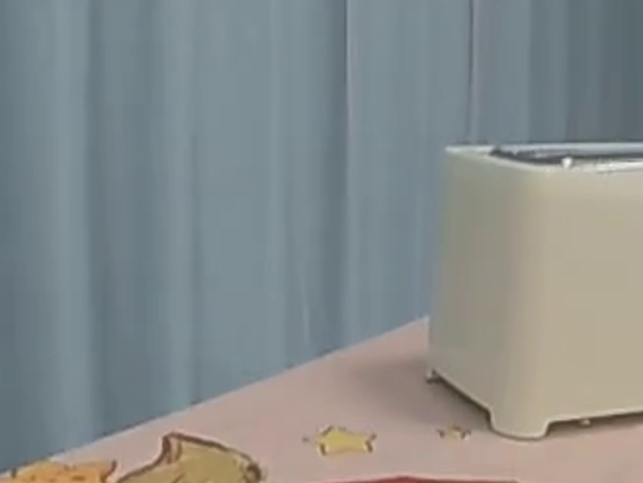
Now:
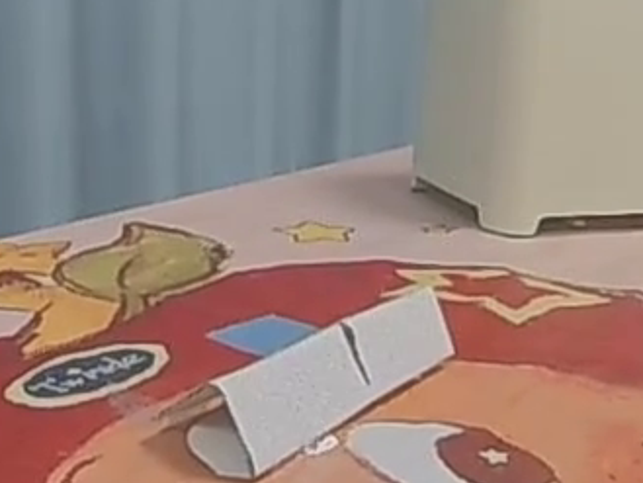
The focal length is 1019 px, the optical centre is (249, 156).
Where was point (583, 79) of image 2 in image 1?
[587, 288]
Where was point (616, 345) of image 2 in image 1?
out of view
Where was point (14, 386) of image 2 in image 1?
out of view
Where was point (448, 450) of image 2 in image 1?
out of view
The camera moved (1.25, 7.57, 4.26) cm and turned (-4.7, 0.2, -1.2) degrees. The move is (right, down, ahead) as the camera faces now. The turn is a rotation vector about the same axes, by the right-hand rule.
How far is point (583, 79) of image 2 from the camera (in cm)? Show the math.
Match in image 1: (587, 288)
Lens distortion: too large to triangulate
Depth ≈ 52.4 cm
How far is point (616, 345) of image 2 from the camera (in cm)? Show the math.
Match in image 1: out of view, so can't triangulate
Depth ≈ 37.4 cm
